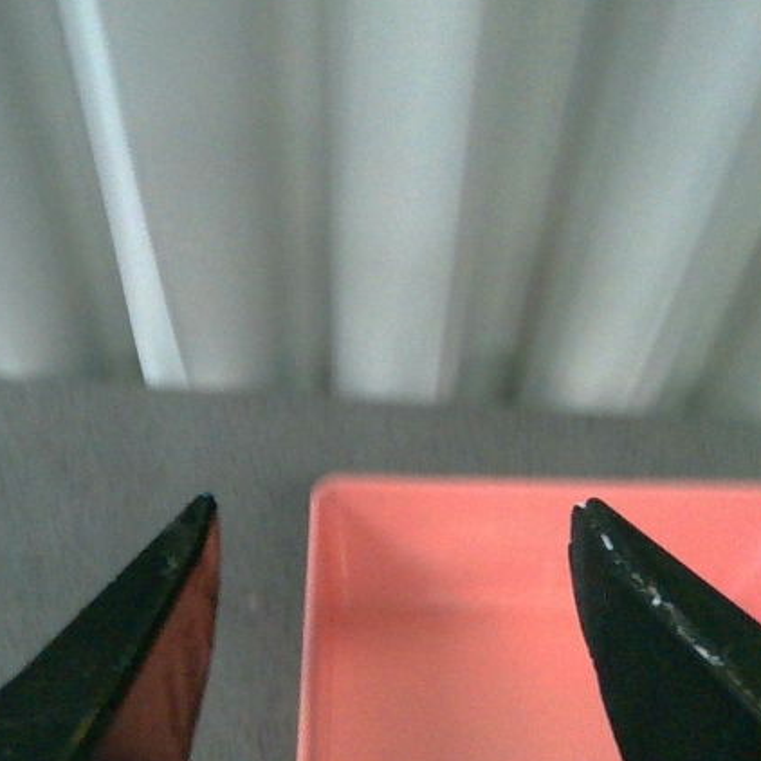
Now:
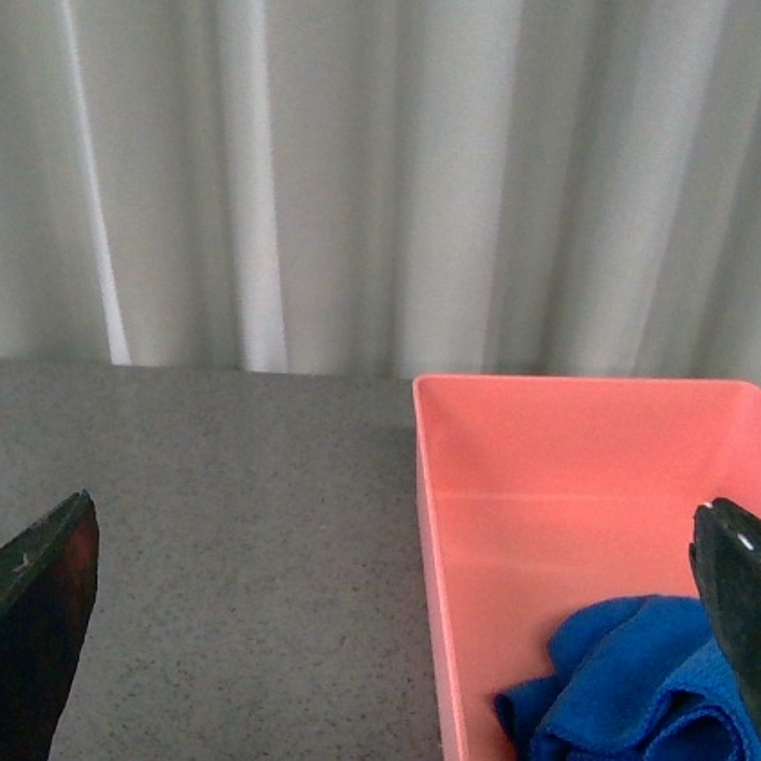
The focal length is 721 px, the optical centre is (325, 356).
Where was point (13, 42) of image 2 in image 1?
out of view
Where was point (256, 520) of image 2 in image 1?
hidden
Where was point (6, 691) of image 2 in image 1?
on the gripper
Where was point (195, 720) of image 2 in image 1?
out of view
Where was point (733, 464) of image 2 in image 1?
hidden
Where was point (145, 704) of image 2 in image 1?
out of view
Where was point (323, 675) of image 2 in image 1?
out of view
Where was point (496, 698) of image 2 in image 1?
out of view
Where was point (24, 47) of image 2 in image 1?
out of view
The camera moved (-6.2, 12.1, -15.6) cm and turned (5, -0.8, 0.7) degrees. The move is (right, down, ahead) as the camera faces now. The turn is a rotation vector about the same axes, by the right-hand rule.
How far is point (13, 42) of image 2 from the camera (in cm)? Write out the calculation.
In image 1: out of view, so can't triangulate
Depth by eye ~ 61.0 cm
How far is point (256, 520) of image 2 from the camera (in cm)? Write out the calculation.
In image 1: hidden, so can't triangulate
Depth by eye ~ 53.2 cm
